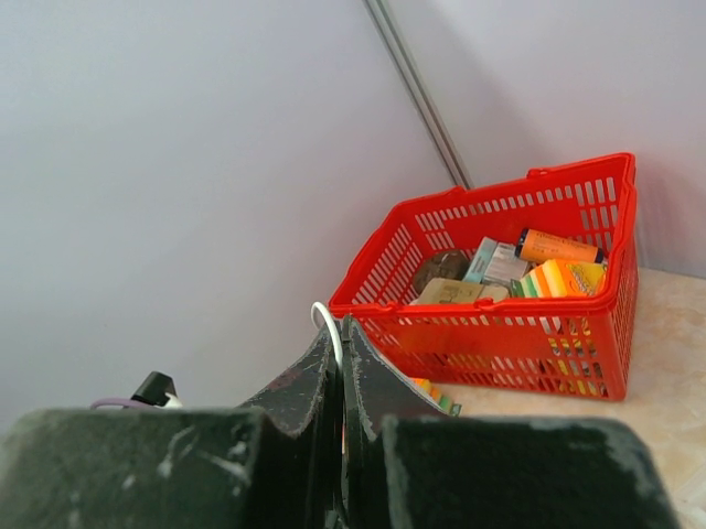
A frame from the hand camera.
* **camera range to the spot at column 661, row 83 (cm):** 56.6
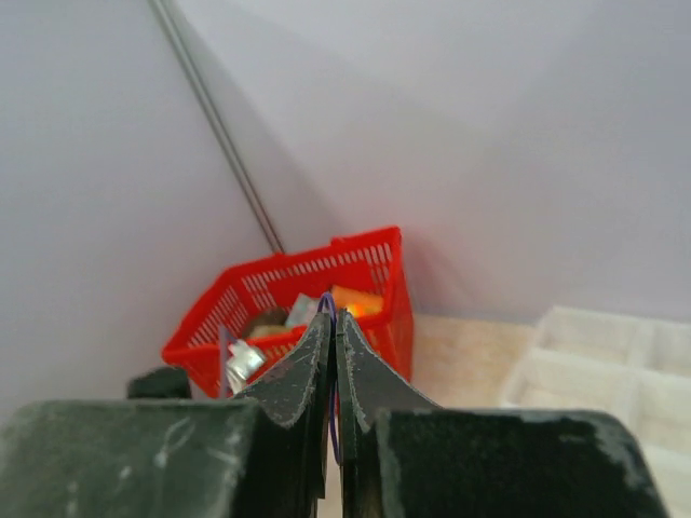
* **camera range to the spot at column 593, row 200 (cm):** 67.2
